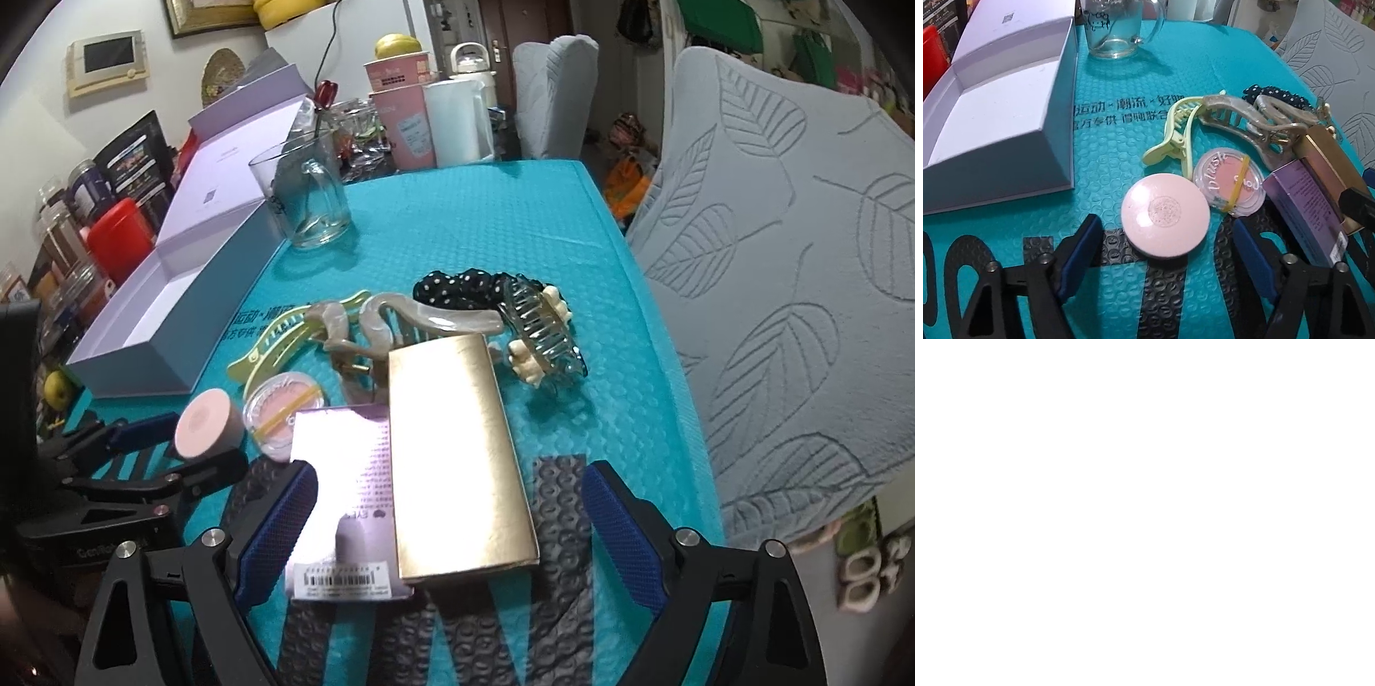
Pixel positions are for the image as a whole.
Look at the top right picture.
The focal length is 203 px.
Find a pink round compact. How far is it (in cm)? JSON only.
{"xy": [1165, 216], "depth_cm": 10.6}
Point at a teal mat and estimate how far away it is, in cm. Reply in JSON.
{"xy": [1113, 144], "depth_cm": 15.4}
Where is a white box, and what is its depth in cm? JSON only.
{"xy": [1002, 150], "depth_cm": 8.2}
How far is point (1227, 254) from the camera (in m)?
0.115
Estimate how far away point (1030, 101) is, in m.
0.173
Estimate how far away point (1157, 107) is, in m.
0.182
